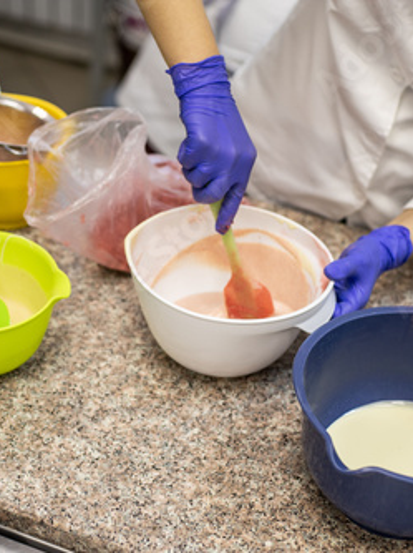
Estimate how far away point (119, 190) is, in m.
1.25
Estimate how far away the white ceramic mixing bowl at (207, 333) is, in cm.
110.6
